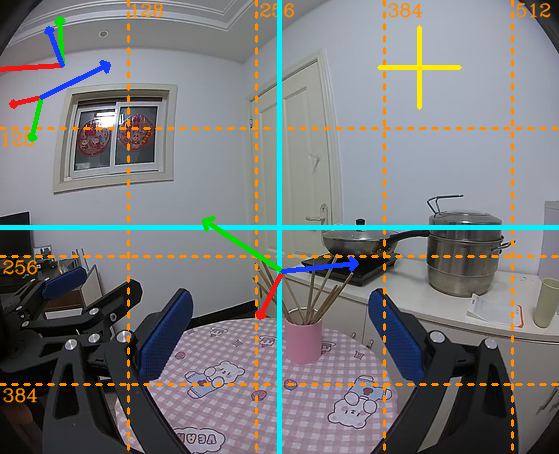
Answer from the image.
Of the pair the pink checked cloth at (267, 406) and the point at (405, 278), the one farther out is the point at (405, 278).
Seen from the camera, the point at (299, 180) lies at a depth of 1.4m.
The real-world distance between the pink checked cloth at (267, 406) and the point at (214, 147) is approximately 1.8m.
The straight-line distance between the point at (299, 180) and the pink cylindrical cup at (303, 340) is 1.2m.
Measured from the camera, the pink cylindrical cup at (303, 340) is 0.4m away.
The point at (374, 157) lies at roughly 1.0m from the camera.
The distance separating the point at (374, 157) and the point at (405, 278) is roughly 0.6m.
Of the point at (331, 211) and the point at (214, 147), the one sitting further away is the point at (214, 147).
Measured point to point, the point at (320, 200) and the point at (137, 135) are 1.5m apart.
